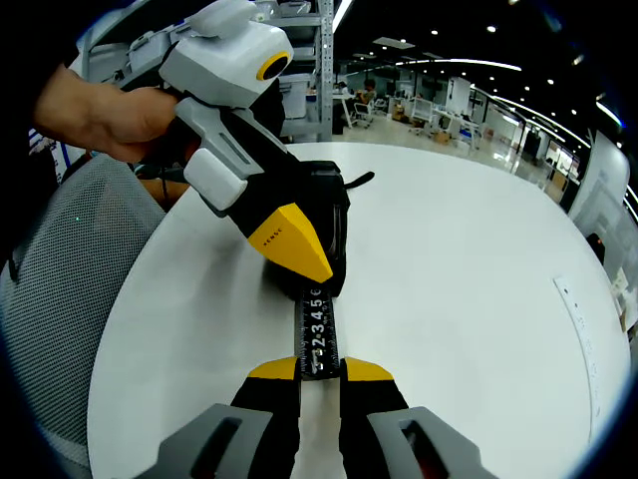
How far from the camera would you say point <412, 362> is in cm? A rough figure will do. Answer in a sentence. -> From the viewpoint of this photo, point <412, 362> is 13 cm away.
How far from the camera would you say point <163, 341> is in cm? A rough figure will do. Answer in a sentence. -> From the viewpoint of this photo, point <163, 341> is 13 cm away.
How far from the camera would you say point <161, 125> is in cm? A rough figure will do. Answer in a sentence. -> From the viewpoint of this photo, point <161, 125> is 8 cm away.
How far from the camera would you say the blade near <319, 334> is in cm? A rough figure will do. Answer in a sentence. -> From the viewpoint of this photo, the blade near <319, 334> is 12 cm away.
